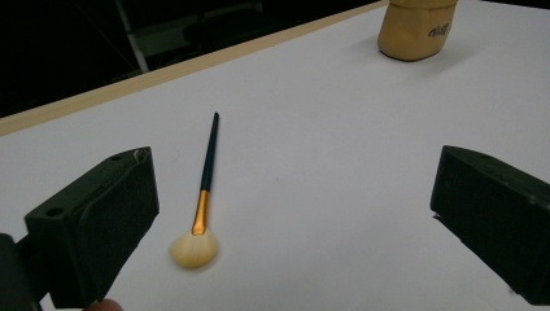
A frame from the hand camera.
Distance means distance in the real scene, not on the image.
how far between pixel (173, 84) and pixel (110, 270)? About 31.8 centimeters, straight-line.
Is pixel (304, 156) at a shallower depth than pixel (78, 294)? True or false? False
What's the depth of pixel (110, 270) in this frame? Estimated at 6.9 centimeters.
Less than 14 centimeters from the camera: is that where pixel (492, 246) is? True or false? True
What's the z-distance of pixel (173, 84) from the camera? About 35.1 centimeters from the camera.
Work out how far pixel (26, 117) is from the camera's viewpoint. Roughly 35.7 centimeters.
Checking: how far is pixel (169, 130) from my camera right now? Pixel (169, 130) sits about 27.5 centimeters away.
